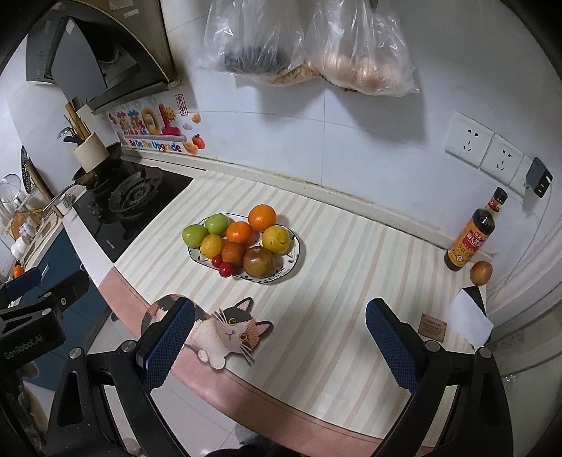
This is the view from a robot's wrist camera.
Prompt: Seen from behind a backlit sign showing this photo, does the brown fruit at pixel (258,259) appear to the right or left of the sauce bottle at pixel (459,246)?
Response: right

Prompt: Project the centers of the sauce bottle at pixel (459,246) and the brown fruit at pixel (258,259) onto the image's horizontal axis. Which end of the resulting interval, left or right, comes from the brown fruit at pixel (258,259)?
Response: left

